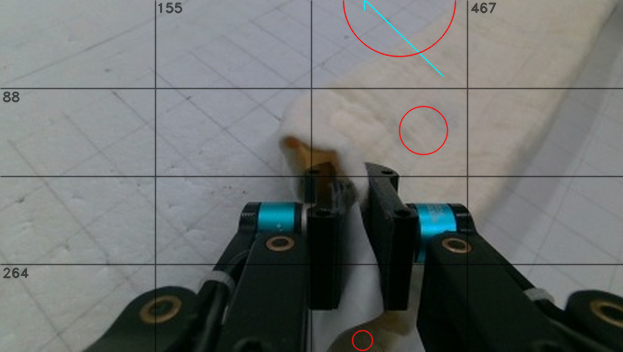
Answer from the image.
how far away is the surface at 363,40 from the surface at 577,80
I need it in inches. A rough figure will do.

5 inches

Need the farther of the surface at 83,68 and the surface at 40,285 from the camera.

The surface at 83,68

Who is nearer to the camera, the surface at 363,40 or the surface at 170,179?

The surface at 170,179

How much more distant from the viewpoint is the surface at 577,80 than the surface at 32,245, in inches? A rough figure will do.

3 inches

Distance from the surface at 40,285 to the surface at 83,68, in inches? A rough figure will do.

4 inches

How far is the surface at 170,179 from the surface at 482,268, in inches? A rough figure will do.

4 inches

